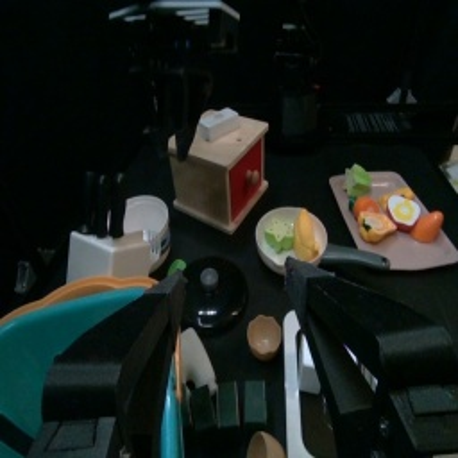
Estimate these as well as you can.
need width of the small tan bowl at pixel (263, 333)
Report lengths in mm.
42
